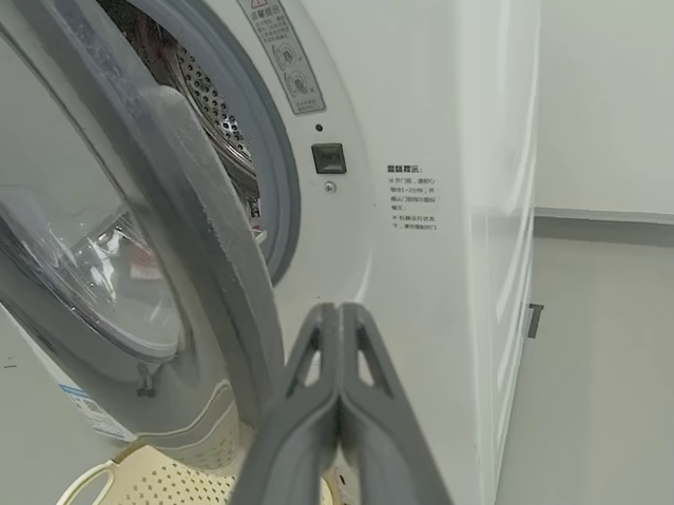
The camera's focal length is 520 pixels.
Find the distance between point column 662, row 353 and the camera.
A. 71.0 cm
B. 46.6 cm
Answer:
A
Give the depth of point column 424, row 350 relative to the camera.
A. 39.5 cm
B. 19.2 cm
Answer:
A
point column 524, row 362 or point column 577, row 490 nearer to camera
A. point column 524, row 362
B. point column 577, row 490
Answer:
B
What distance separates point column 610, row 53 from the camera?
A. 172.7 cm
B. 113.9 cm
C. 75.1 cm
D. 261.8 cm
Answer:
C
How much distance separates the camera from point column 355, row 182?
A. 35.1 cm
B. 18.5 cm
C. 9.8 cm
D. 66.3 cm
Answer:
A
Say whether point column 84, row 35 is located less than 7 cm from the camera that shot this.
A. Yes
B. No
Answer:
B
